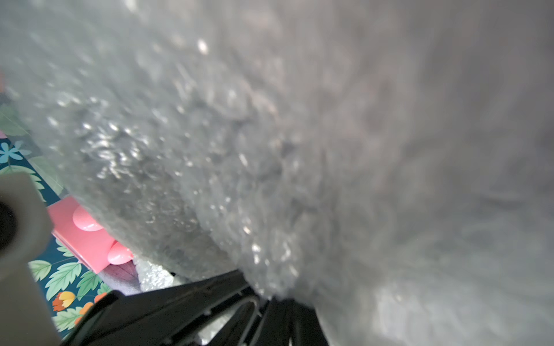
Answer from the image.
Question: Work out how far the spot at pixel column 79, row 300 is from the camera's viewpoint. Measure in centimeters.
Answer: 46.9 cm

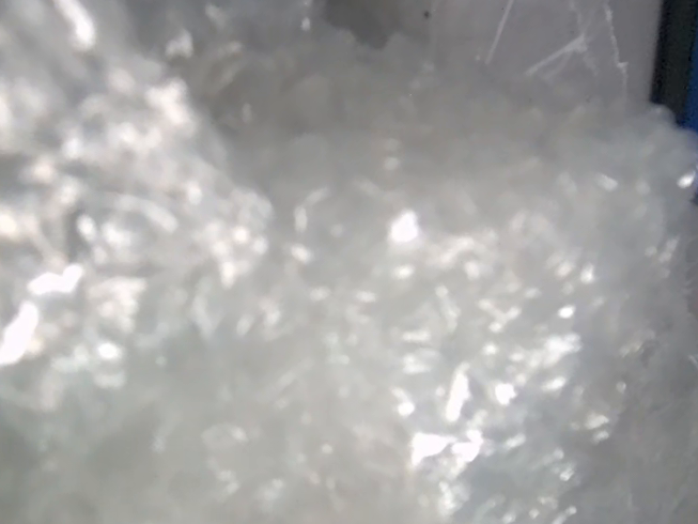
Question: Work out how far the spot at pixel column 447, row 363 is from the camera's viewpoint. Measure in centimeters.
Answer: 9.6 cm

